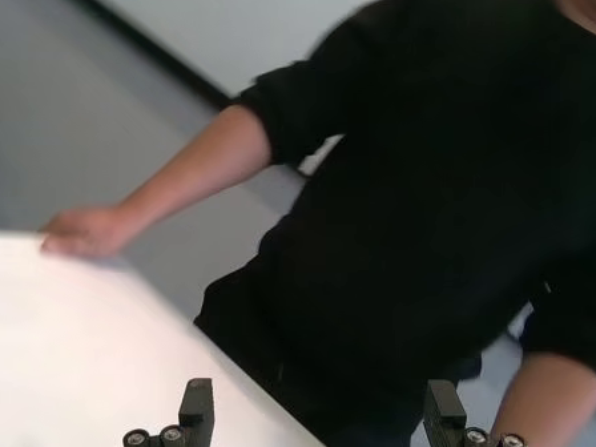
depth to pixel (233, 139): 705 mm
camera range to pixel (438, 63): 641 mm
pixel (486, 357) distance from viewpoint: 1265 mm
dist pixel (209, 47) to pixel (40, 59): 592 mm
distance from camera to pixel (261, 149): 721 mm
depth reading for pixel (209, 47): 1493 mm
